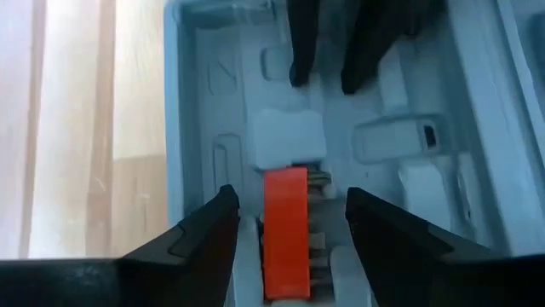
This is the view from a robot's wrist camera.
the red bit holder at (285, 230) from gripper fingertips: 1.2cm
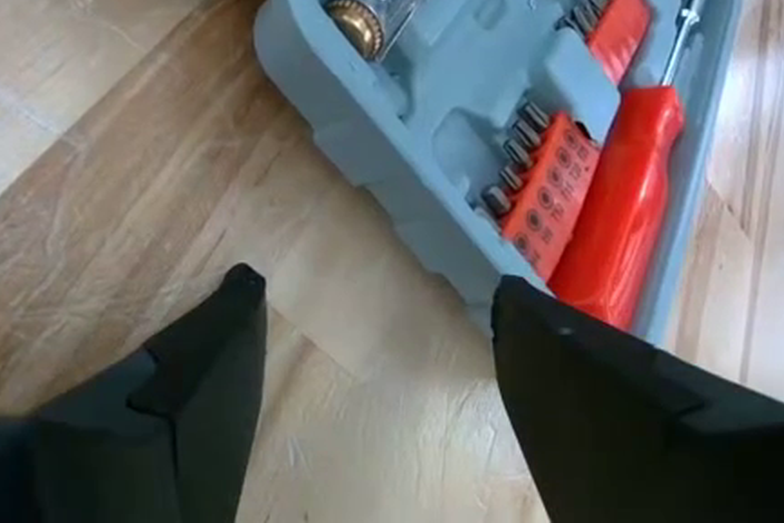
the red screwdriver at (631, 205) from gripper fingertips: 7.3cm
